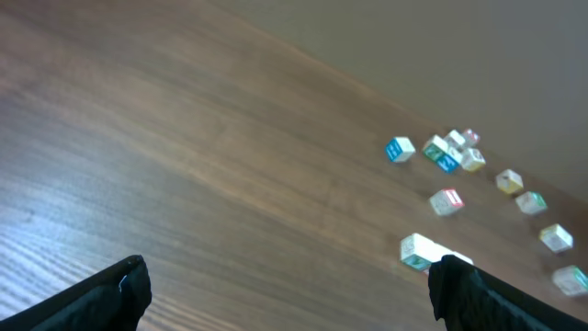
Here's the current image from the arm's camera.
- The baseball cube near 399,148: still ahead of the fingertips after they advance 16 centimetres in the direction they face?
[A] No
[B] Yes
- [B] Yes
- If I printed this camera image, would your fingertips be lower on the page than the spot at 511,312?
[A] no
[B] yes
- [A] no
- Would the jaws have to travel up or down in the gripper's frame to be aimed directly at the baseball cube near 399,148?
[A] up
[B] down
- [B] down
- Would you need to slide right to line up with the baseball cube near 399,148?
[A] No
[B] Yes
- [B] Yes
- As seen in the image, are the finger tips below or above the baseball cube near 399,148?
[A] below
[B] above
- [A] below
